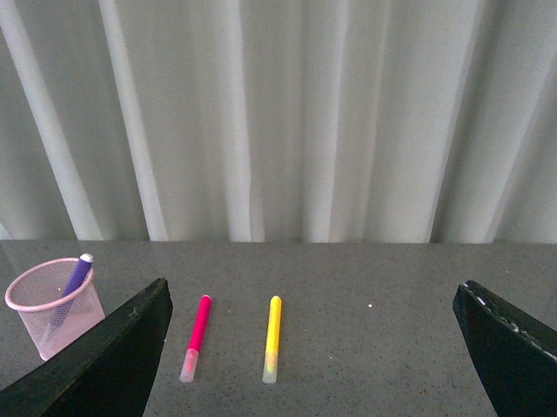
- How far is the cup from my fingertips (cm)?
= 38.7
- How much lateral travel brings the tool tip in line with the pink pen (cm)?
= 11.3 to the left
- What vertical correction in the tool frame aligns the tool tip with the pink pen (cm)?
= 29.0 down
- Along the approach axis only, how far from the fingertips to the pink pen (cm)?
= 21.0
